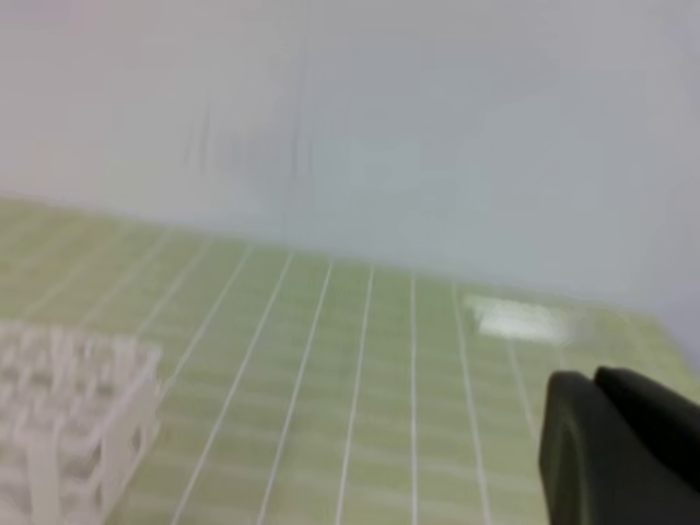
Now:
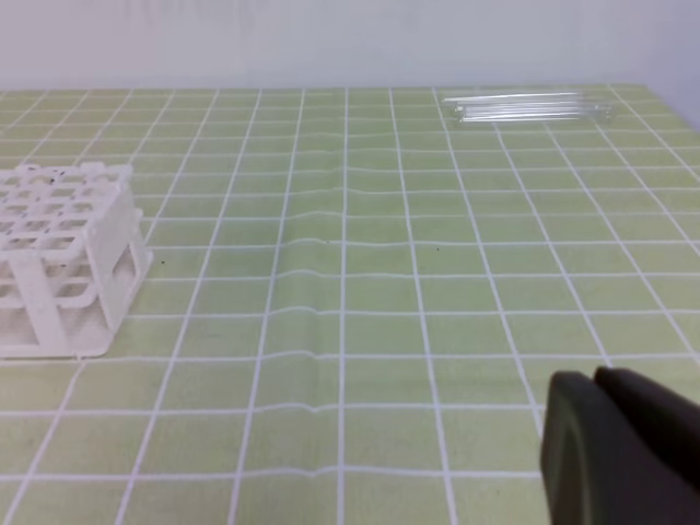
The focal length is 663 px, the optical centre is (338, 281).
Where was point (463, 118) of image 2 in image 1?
[479, 327]
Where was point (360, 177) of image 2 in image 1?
[372, 372]
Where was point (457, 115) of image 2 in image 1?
[474, 322]
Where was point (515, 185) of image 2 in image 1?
[521, 412]
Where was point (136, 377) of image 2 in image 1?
out of view
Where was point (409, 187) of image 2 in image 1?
[419, 393]
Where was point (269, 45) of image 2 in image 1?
[308, 215]
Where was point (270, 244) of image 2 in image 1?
[275, 434]
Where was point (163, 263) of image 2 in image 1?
[168, 434]
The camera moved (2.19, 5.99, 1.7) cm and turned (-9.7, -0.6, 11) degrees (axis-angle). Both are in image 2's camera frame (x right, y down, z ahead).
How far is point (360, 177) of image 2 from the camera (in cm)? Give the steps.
Match in image 1: (372, 372)
Lens distortion: small
Corrected for the turn = (372, 372) rotated by (9.7, 0.6, -11) degrees = (385, 251)
Shift in y = 251 − 177 = 74 px
Pixels from centre = 251 − 281 = -30 px
Depth = (focal length × move down − pixels from centre × move ahead) / shift = (663 × 5.99 − (-30) × 1.7) / 74 = (3971.37 − (-51)) / 74 = 4022.37 / 74 = 54.4 cm
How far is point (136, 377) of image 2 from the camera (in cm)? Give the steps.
Match in image 1: out of view, so can't triangulate
Estimated depth ≈ 34.9 cm
